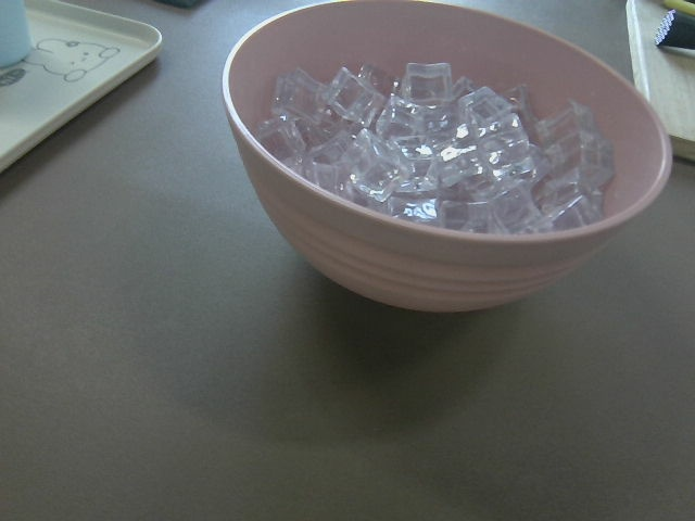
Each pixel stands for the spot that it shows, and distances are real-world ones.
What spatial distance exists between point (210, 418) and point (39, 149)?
221 millimetres

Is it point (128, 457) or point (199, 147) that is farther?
point (199, 147)

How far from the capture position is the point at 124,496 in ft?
0.646

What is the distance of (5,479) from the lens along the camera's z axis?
7.66 inches

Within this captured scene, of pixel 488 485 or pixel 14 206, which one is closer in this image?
pixel 488 485

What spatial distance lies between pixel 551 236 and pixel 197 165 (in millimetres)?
241

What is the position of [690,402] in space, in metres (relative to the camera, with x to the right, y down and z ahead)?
(0.181, 0.074, 0.266)

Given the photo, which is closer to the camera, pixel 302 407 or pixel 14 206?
pixel 302 407

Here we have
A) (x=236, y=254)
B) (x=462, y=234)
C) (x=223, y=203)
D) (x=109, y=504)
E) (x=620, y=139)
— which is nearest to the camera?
(x=462, y=234)

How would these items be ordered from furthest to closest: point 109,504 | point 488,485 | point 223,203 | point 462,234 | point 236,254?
point 223,203, point 236,254, point 488,485, point 109,504, point 462,234

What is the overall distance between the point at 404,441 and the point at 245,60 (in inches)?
7.54

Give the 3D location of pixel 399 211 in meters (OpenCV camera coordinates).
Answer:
(0.024, -0.025, 0.240)

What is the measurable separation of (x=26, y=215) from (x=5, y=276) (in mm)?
45

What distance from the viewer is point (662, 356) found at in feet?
0.934

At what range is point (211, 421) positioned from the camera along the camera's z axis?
222 mm

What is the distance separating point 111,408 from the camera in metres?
0.219

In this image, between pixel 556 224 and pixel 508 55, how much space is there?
12.1 cm

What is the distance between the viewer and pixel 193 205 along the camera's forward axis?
30.9 centimetres

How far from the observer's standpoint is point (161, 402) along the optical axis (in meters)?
0.224

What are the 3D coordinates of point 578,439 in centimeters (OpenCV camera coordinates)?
(11.1, 8.5, 24.3)

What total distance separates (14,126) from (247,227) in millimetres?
175

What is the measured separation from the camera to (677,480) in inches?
9.29

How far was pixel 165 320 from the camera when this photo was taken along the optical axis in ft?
0.828
